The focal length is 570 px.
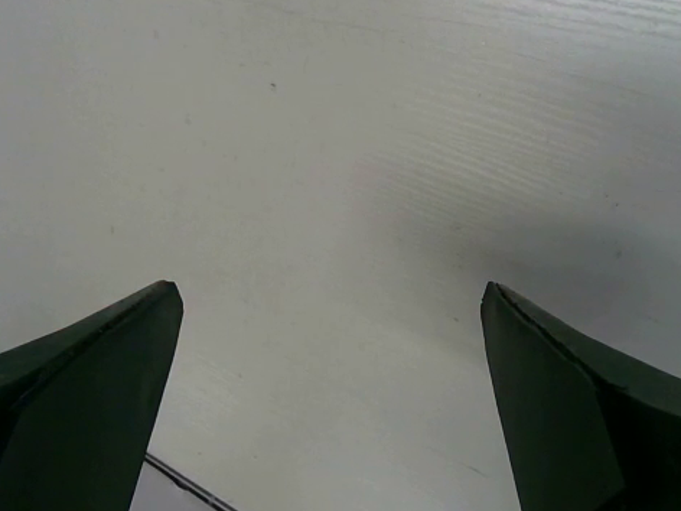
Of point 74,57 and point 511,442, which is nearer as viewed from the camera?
point 511,442

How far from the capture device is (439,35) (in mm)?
260

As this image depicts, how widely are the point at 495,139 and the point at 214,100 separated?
170 mm

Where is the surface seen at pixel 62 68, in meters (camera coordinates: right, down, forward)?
(-0.194, -0.131, 0.392)

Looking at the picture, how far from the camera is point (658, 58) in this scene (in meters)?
0.221

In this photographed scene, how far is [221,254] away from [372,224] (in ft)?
0.385

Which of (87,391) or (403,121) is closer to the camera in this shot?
(87,391)

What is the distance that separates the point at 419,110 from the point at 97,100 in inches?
9.24

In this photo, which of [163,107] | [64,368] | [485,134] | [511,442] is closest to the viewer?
[64,368]

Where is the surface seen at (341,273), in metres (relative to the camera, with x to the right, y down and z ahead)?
(0.001, 0.010, 0.335)

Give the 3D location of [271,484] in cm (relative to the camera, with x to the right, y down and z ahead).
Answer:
(-5.2, 17.2, 43.3)

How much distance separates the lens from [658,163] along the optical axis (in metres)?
0.235

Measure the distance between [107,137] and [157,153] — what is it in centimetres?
4.8

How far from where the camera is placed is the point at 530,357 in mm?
113

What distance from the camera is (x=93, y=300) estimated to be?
1.529 feet

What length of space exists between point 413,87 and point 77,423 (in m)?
0.225

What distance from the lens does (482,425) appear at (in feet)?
1.059

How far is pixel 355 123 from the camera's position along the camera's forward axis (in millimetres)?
297

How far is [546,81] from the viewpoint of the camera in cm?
24.5

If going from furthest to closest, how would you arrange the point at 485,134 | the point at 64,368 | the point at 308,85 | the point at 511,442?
the point at 308,85 → the point at 485,134 → the point at 511,442 → the point at 64,368

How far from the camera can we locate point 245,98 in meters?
0.325

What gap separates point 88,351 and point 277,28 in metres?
0.243

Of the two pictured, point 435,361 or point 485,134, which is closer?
point 485,134
